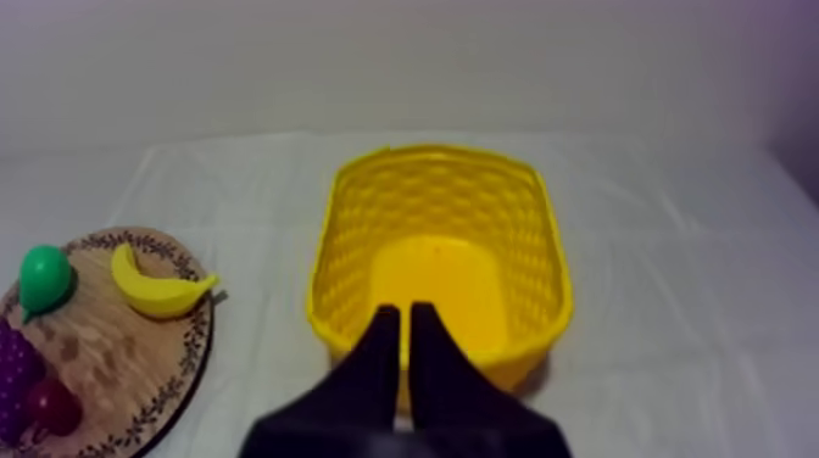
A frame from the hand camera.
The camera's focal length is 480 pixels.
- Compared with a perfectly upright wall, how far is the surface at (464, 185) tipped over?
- 8 deg
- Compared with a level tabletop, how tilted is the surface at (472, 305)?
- 1 deg
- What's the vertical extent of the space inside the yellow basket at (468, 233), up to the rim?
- 4.1 in
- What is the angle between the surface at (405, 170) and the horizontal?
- 90 deg
